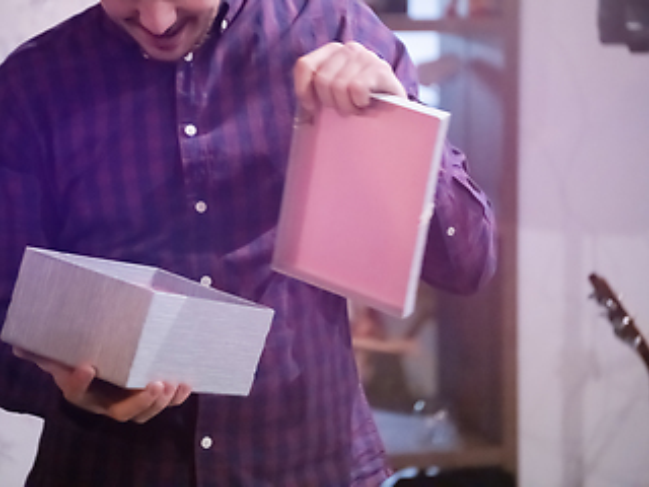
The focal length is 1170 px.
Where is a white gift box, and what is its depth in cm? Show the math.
Position in the image: (134, 323)
Opposite edges: (13, 295), (260, 352)
Span in pixels = sqrt((260 - 13)^2 + (352 - 295)^2) = 253 px
Physical span: about 23.4 cm
Depth = focal length * physical span / span in pixels = 1170 * 23.4 / 253 = 108.2 cm
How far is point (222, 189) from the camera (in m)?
1.221
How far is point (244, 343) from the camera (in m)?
1.101
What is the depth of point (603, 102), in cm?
190.3
